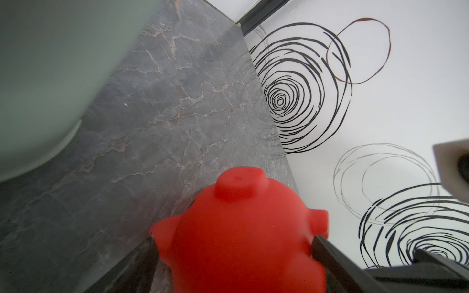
| the red piggy bank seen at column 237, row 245 sideways distance from gripper | 0.2 cm right |
